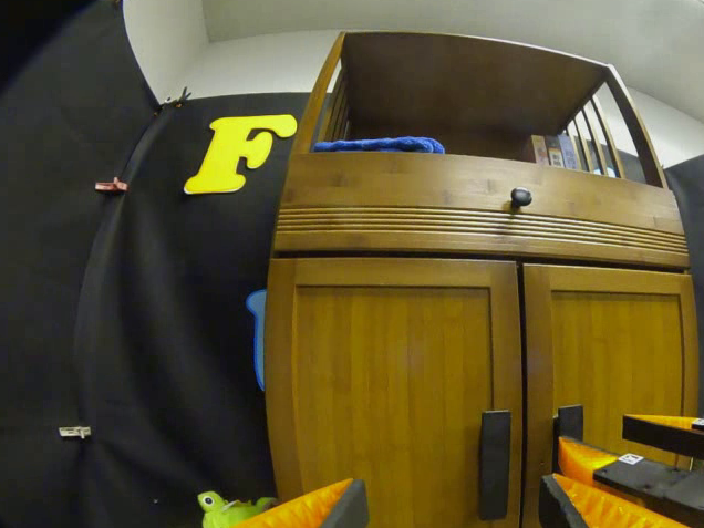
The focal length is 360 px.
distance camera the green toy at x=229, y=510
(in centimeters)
39.4 centimeters

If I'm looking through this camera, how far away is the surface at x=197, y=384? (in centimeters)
76.0 centimeters

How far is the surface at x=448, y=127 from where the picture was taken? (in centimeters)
87.4 centimeters

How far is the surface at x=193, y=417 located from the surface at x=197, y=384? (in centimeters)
9.5 centimeters

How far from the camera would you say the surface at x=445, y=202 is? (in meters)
0.404 meters

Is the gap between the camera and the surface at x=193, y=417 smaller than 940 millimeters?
Yep

